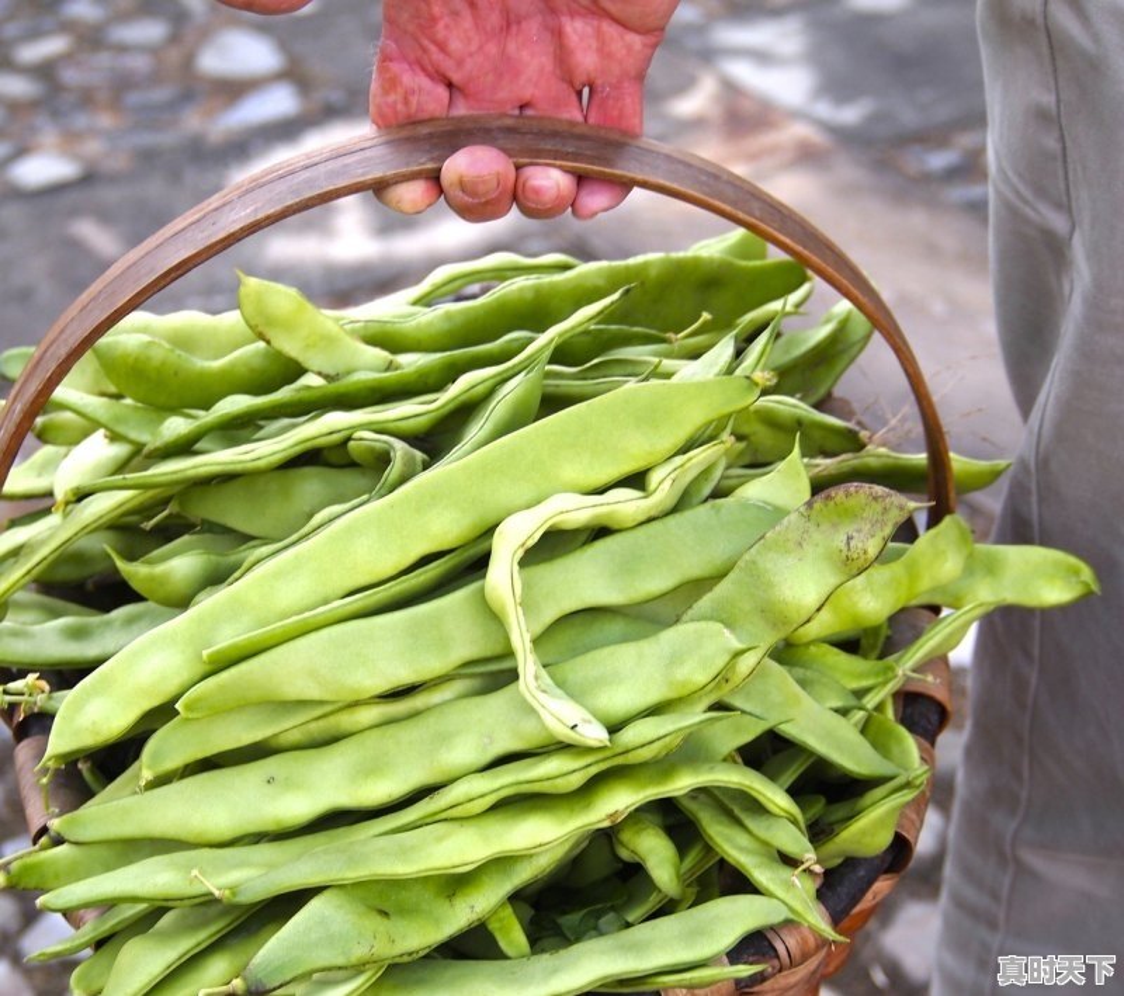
How long is the curved bean pod at (440, 760)?

6.3 in

Calculate the distance from the curved bean pod at (440, 760) to the flat green bean pod at (399, 541).

2.1 in

the flat green bean pod at (399, 541), width

0.7 in

Length of the flat green bean pod at (399, 541) (longest side)?

7.3 in

